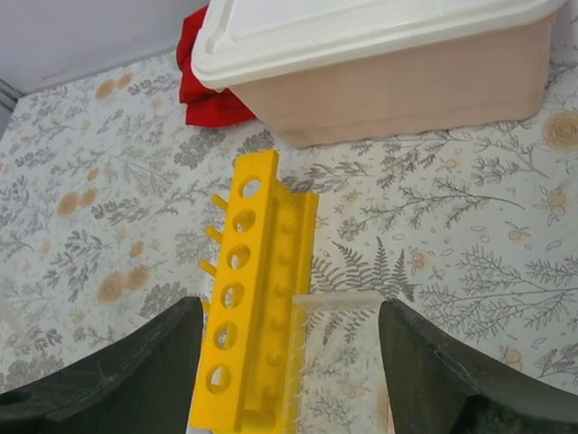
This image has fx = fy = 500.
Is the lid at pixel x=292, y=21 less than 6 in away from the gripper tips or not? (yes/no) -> no
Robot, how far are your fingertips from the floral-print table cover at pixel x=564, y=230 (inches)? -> 12.3 in
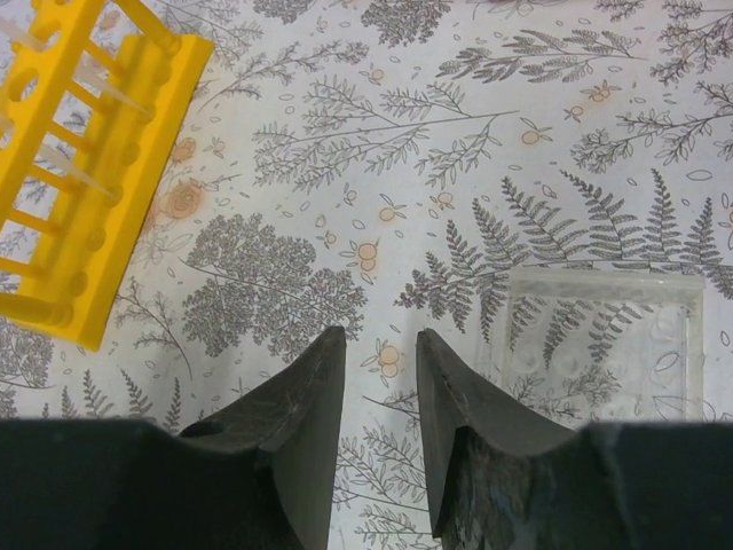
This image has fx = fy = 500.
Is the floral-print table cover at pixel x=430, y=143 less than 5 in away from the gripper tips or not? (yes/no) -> no
